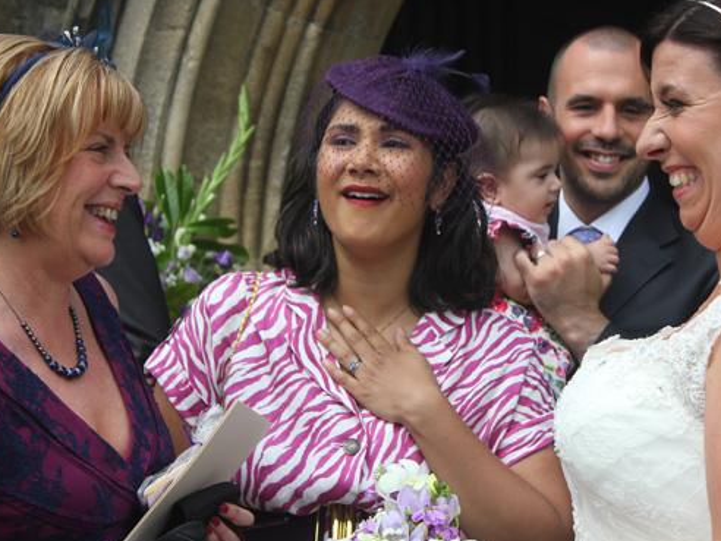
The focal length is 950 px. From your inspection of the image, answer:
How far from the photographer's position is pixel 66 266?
196cm

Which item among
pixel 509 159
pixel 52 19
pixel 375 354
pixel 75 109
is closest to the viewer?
pixel 75 109

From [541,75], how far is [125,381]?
15.7ft

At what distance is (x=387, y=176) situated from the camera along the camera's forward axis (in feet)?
7.65

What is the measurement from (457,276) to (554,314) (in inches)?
12.9

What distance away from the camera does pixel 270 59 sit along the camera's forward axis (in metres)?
4.58

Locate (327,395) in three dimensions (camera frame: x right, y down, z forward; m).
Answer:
(-0.08, 0.30, 2.27)

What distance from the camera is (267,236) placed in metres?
4.82

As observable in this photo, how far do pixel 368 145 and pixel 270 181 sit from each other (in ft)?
8.04

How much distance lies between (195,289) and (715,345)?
2.20 m

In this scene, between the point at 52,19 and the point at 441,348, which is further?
the point at 52,19

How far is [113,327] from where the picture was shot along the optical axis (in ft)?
7.26

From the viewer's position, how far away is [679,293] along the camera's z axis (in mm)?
2636

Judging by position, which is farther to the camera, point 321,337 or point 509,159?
point 509,159

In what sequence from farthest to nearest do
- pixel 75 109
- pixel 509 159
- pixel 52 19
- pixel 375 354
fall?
pixel 52 19 → pixel 509 159 → pixel 375 354 → pixel 75 109

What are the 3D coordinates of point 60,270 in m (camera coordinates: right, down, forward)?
(-0.61, 0.00, 1.96)

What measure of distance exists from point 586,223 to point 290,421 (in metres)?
1.33

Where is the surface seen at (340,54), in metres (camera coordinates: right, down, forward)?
(-0.10, -1.06, 4.70)

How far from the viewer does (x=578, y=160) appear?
3.06 m

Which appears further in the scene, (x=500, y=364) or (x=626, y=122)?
(x=626, y=122)

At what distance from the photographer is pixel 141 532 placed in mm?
1744

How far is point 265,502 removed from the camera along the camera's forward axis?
2139 mm

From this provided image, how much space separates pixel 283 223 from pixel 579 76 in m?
1.19
